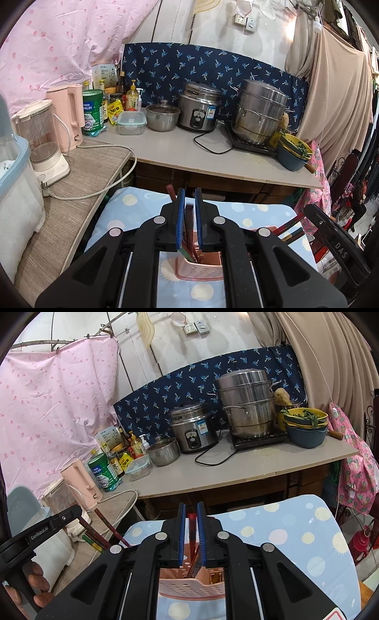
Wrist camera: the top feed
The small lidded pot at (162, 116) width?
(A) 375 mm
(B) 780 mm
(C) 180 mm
C
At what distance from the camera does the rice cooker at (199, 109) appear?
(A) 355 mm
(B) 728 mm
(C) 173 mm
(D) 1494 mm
B
